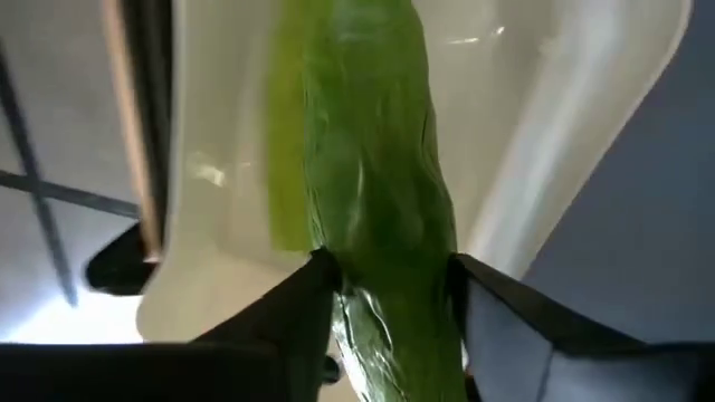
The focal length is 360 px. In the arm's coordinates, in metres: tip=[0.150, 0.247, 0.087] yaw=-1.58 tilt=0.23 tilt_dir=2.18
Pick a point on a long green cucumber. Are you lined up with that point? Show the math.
Long green cucumber: pixel (380, 168)
Spot straight below the gripper: (393, 267)
Error right in the picture ≈ -0.004 m
Error up in the picture ≈ 0.033 m
Picture right, in the arm's axes = (cos(yaw), sin(yaw)) = (cos(-1.58), sin(-1.58)) = (-0.009, -1.000)
Picture up, in the arm's axes = (-sin(yaw), cos(yaw)) = (1.000, -0.009)
Move = error right * picture right + error up * picture up = -0.004 * (-0.009, -1.000) + 0.033 * (1.000, -0.009) = (0.033, 0.004) m
Goal = tip + move = (0.150, 0.247) + (0.033, 0.004) = (0.183, 0.251) m
Length of the move = sqrt(0.033^2 + 0.004^2) = 0.033 m
Lined up (within 0.02 m)? 0.033 >= 0.02, so no
